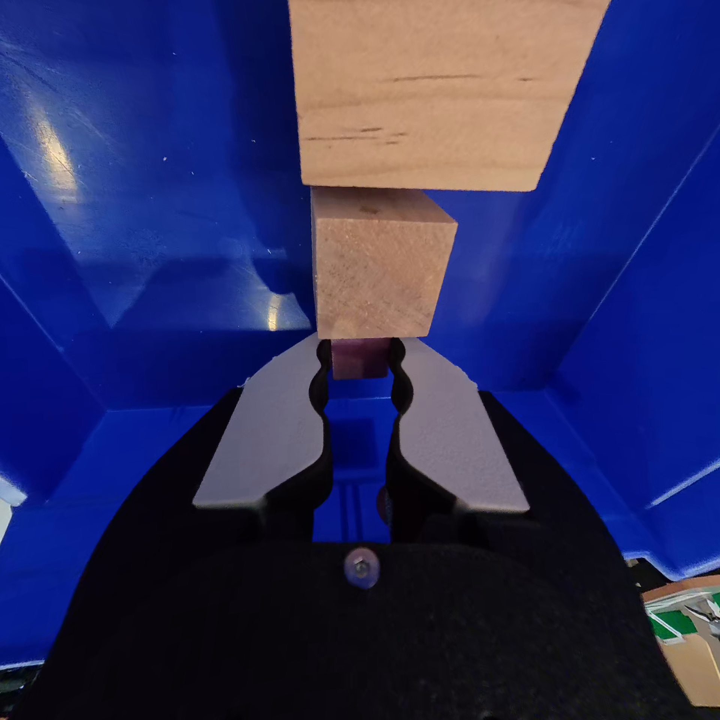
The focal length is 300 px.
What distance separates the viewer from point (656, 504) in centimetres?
13.6

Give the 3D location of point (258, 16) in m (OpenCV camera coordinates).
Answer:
(-0.026, -0.089, 0.079)

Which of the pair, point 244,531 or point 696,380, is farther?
point 696,380

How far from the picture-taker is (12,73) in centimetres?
8.1

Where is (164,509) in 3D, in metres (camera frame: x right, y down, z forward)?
(-0.039, 0.030, 0.060)

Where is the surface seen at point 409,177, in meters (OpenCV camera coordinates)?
(0.010, -0.037, 0.062)

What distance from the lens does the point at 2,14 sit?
7.4cm

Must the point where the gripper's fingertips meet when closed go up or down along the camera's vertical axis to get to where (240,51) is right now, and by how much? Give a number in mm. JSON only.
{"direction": "up", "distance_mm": 74}

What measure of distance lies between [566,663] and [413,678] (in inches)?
0.81

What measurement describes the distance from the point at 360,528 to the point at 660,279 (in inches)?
6.59

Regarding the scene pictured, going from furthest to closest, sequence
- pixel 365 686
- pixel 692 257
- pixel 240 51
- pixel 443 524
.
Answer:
pixel 692 257 → pixel 240 51 → pixel 443 524 → pixel 365 686

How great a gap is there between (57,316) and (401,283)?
146mm

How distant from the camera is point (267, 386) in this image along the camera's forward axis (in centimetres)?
9.3

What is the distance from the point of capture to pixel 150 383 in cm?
15.9

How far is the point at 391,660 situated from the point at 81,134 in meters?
0.147

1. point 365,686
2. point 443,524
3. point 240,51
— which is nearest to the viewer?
point 365,686

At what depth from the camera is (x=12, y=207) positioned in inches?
3.96

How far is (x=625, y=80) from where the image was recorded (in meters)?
0.095

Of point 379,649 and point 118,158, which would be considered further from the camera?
point 118,158

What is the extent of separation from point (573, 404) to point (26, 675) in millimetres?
3593

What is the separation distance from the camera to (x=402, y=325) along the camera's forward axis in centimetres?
10.2

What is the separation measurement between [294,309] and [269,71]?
79 millimetres

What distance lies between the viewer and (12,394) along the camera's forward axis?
0.120 metres

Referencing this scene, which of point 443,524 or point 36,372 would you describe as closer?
point 443,524

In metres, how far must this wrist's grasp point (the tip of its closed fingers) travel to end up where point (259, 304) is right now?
0.048

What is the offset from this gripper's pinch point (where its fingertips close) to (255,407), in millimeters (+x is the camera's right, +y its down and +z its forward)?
(-30, 24, -58)

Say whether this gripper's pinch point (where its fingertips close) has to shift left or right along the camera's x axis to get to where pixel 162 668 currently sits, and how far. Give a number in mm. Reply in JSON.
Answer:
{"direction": "left", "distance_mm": 26}
